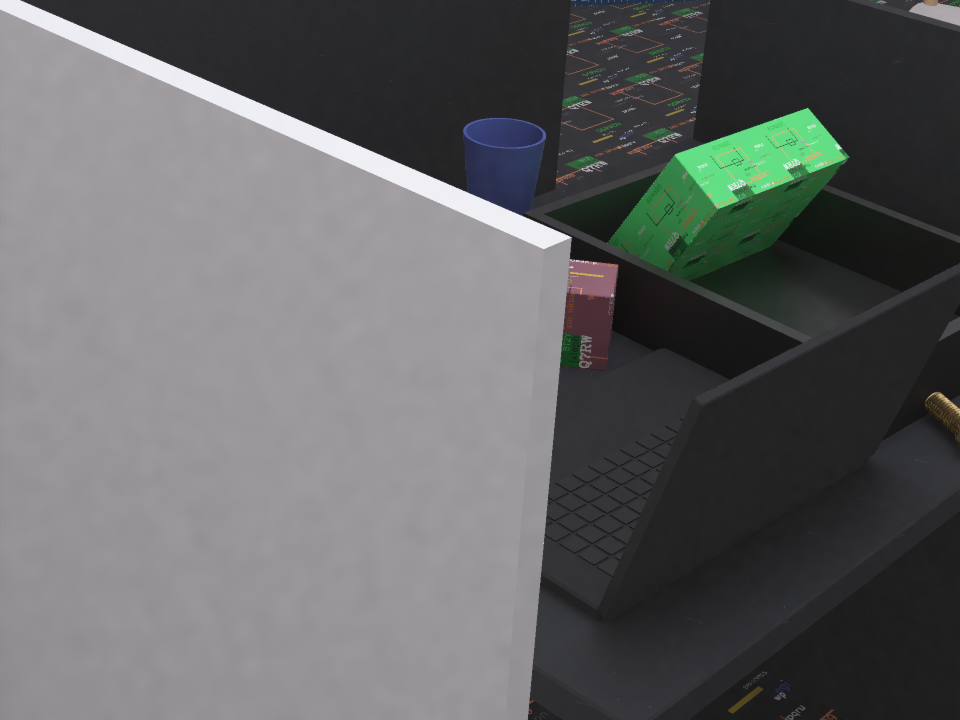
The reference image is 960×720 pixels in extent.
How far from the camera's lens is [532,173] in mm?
1654

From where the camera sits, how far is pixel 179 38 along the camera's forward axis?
5.315ft

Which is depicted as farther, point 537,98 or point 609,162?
point 609,162

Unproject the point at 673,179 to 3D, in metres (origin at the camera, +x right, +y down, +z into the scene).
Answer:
(0.177, -0.165, 1.504)

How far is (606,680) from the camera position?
109.5 centimetres

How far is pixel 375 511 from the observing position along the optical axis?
3.028ft

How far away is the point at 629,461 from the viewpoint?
1.312 m

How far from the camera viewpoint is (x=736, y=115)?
1949mm

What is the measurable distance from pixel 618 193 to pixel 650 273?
0.192m

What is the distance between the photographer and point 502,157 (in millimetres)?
1628

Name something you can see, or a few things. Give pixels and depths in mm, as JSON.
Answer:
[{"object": "cup", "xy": [503, 165], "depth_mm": 1633}]

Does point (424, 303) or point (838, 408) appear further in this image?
point (838, 408)

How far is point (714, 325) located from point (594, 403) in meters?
0.136

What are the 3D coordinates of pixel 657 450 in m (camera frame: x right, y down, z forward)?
(0.143, 0.073, 1.327)

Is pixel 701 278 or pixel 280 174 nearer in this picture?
pixel 280 174

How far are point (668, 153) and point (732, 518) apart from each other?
815 millimetres

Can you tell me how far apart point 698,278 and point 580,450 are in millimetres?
372

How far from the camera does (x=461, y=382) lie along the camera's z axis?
0.835 metres
